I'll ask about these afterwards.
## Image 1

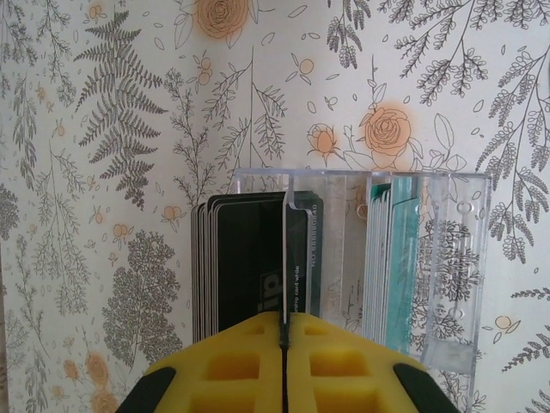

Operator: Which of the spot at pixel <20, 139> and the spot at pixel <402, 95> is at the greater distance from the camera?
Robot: The spot at pixel <20, 139>
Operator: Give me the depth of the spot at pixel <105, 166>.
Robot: 287 mm
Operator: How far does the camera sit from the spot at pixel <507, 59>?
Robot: 171 mm
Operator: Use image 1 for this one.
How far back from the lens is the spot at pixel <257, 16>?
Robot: 221 mm
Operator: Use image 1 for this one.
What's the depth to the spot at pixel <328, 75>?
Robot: 207 mm
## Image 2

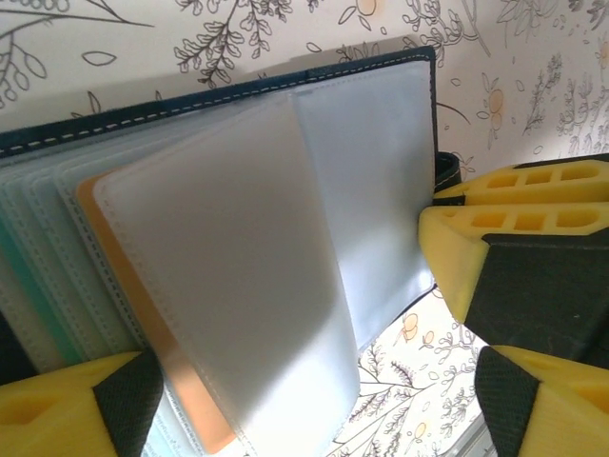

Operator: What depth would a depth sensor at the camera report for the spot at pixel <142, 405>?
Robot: 86 mm
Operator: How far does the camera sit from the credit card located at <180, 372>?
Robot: 94 mm
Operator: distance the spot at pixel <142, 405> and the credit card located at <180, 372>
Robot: 11 mm
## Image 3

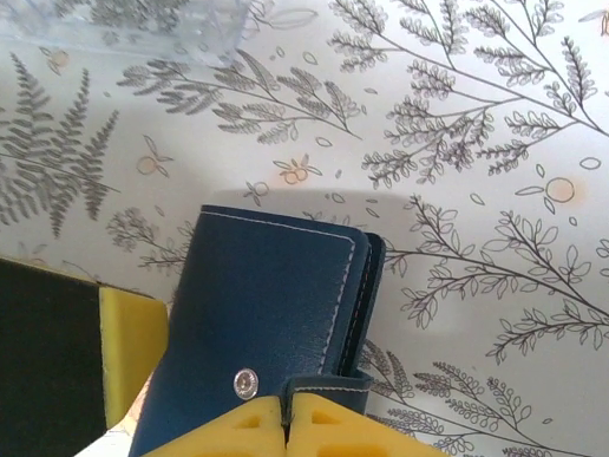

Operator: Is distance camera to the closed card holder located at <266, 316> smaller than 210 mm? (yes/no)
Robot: Yes
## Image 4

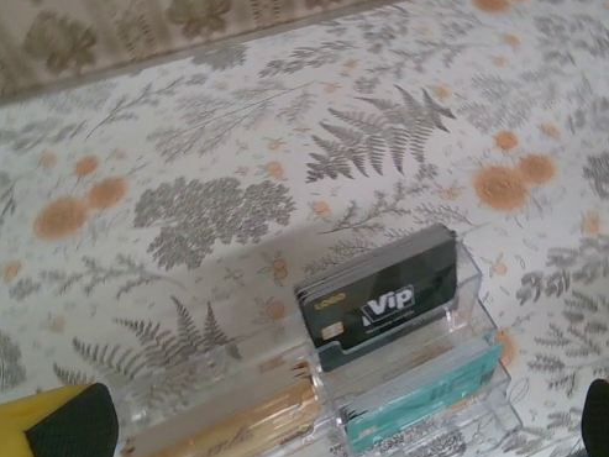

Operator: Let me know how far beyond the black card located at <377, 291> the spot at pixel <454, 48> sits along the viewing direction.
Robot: 254 mm
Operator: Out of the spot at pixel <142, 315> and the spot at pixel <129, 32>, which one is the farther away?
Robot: The spot at pixel <129, 32>
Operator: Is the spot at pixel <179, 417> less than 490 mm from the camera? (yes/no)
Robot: Yes
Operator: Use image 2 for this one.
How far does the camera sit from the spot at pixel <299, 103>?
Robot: 106 mm
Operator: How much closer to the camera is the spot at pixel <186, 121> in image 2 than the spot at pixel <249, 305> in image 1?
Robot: 30 mm
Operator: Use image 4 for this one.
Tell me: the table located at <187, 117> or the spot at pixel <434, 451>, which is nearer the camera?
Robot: The spot at pixel <434, 451>
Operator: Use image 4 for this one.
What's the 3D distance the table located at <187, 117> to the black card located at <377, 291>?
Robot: 299 mm
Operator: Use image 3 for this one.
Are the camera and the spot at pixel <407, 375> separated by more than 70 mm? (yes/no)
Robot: Yes
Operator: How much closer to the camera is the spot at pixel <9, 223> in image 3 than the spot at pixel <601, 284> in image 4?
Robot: 147 mm
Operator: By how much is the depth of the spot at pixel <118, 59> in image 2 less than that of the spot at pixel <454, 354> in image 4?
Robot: 165 mm
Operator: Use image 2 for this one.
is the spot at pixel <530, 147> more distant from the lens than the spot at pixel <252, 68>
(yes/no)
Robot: Yes
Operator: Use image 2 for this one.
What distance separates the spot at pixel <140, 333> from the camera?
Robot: 89 mm
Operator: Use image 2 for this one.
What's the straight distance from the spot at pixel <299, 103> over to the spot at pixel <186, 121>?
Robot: 33 mm
